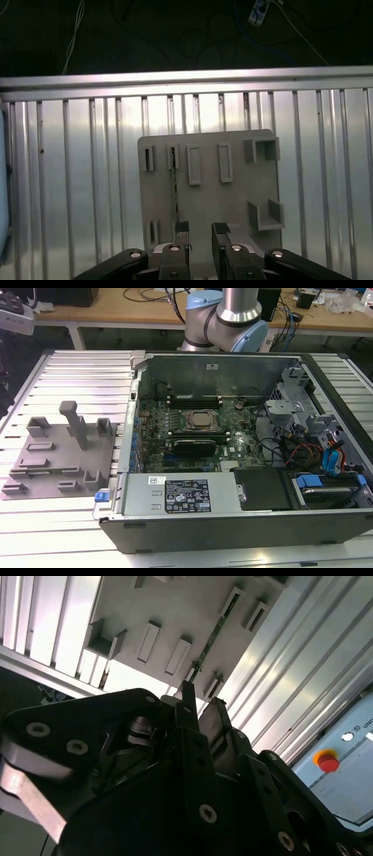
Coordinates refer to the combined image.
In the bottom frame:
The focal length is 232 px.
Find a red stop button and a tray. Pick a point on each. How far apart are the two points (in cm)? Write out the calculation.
Red stop button: pixel (327, 761), depth ≈ 35.9 cm
Tray: pixel (175, 611), depth ≈ 30.1 cm
Difference across the image ≈ 31.6 cm
Depth difference = 35.9 - 30.1 = 5.8 cm
Straight-line distance = sqrt(difference across the image^2 + depth difference^2) = sqrt(31.6^2 + 5.8^2) = 32.1 cm
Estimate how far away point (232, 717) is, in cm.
39.1
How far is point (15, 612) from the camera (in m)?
0.321
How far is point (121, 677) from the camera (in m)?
0.364
